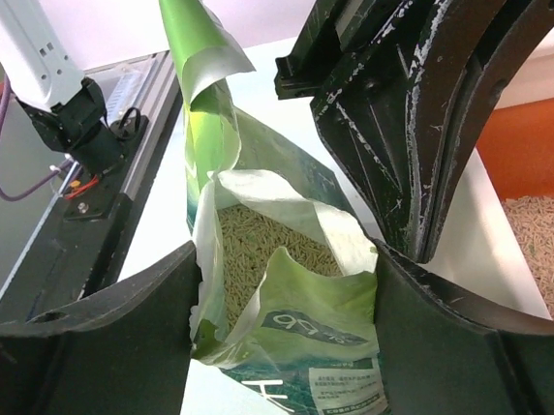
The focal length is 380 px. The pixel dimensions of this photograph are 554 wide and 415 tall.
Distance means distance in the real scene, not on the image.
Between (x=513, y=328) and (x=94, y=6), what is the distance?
843mm

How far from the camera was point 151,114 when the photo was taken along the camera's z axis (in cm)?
62.4

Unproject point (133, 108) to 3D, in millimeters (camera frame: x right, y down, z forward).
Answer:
(-220, -151, 582)

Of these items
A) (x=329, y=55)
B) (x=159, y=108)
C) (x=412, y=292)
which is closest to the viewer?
(x=412, y=292)

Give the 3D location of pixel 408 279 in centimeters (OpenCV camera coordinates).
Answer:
(3.4, 1.9, 9.8)

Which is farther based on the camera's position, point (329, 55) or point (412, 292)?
point (329, 55)

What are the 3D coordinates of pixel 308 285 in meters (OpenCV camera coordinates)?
(0.010, 0.026, 0.125)

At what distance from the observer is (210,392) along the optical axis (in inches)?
13.06

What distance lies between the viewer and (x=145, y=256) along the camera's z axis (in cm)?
44.8

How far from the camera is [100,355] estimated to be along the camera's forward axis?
67mm

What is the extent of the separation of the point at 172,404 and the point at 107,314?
0.046 meters

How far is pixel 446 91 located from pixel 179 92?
60.9 centimetres

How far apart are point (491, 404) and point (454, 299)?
2.7 cm

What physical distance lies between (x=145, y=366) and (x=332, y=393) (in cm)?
18.2

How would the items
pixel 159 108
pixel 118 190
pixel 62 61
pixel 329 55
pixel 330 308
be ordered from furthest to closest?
pixel 159 108, pixel 118 190, pixel 62 61, pixel 329 55, pixel 330 308

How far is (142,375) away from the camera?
0.284 feet

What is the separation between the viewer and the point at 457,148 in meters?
0.138

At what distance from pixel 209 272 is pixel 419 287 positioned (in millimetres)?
74

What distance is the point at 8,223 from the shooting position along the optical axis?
1.838ft

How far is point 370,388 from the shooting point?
0.777 feet

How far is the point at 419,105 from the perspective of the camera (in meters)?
0.124

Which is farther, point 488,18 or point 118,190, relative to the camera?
point 118,190
